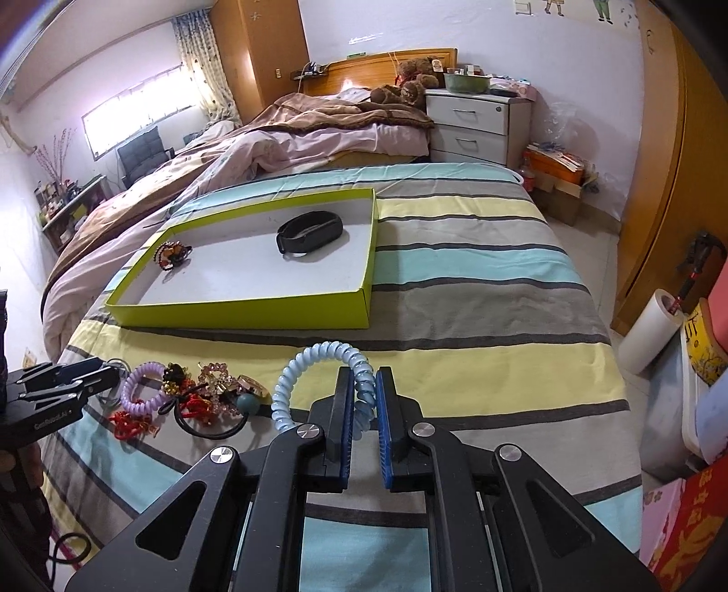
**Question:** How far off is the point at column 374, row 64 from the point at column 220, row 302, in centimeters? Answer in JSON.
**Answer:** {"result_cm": 204}

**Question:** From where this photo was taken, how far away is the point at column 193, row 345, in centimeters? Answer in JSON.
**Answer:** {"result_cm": 19}

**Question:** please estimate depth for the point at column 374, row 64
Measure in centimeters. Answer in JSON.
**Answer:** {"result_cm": 138}

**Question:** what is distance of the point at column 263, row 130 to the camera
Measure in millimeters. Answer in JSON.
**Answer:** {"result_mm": 810}

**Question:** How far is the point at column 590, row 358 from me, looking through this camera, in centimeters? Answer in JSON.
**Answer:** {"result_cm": 14}

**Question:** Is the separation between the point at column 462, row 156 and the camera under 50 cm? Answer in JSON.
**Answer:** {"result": false}

